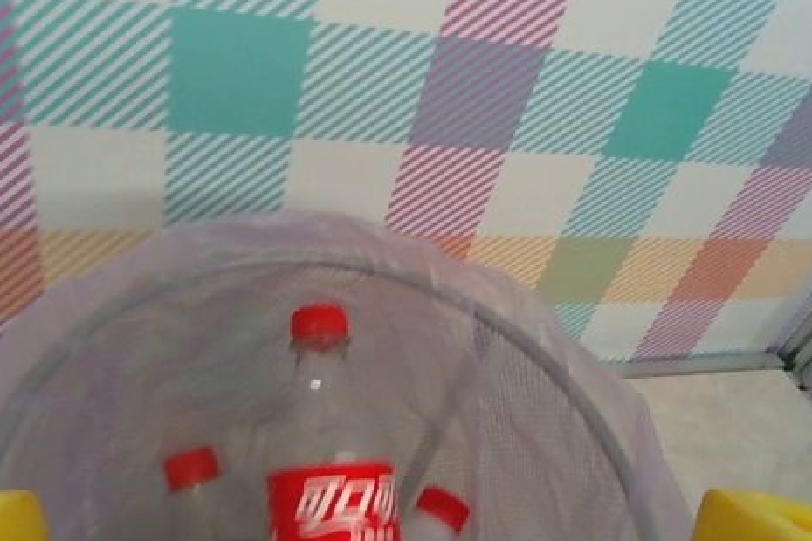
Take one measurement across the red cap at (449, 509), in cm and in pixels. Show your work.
Real size ~ 2.8 cm
Edge pixels: (421, 493), (465, 519)
Size in pixels = sqrt((465 - 421)**2 + (519 - 493)**2) = 51 px
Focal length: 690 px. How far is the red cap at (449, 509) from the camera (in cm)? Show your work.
Distance from the camera = focal length * real size / size in pixels = 690 * 2.8 / 51 = 37.9 cm
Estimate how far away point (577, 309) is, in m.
0.711
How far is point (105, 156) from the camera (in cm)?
46.5
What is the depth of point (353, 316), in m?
0.369
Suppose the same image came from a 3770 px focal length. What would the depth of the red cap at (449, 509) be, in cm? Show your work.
Distance from the camera = focal length * real size / size in pixels = 3770 * 2.8 / 51 = 207.0 cm
